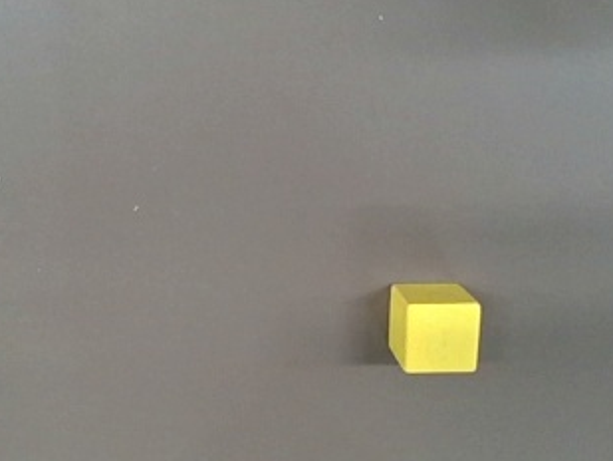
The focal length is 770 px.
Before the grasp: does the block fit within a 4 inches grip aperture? Yes.
